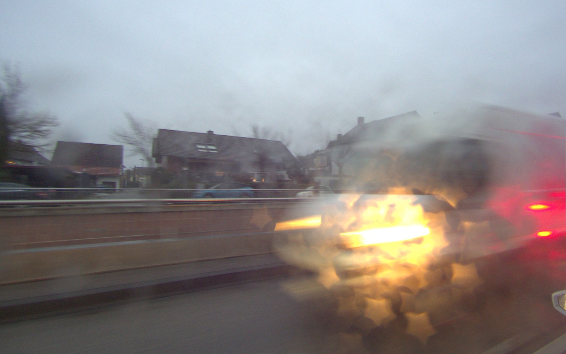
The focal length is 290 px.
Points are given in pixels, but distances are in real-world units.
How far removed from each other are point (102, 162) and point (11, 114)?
39.1 m

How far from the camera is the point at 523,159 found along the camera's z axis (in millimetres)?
3950

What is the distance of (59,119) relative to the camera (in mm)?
21093

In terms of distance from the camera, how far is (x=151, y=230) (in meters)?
12.3

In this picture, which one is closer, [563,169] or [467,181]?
[467,181]

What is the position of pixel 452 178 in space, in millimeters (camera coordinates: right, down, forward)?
(2045, -1, 3553)

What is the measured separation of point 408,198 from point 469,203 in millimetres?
652

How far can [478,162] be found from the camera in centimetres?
351

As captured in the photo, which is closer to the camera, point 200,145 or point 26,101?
point 26,101

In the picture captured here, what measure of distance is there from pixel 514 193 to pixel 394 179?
1.46m

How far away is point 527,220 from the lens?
12.6ft

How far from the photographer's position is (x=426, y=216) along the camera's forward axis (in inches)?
124

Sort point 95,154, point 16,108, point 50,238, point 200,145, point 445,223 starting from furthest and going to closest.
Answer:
point 95,154 > point 200,145 > point 16,108 > point 50,238 > point 445,223

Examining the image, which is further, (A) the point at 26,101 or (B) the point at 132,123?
(A) the point at 26,101

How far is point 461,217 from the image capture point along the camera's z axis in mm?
3197

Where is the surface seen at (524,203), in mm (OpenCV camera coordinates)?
(3203, 314, 3876)

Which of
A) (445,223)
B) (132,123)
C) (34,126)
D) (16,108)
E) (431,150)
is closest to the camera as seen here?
(445,223)

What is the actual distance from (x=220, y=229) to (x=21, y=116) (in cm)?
1648

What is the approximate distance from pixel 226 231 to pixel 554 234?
11930 millimetres

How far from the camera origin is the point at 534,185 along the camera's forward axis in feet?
13.1

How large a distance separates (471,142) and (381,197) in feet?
4.45

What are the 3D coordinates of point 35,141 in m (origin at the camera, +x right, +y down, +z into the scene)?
(-19.75, -2.89, 22.93)

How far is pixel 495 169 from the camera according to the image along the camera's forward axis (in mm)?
3652
